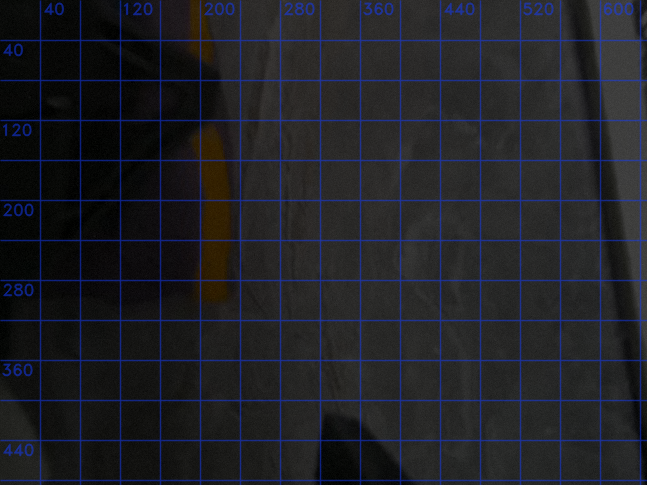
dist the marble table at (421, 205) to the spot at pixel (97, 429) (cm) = 14
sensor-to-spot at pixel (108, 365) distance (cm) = 23
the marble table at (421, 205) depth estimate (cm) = 20
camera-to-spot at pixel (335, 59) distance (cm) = 19
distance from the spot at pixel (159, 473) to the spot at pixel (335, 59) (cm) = 15
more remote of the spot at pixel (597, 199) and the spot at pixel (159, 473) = spot at pixel (159, 473)
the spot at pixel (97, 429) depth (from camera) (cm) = 24
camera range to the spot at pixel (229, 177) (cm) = 21
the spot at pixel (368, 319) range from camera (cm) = 22
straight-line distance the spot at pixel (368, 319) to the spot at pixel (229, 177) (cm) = 6
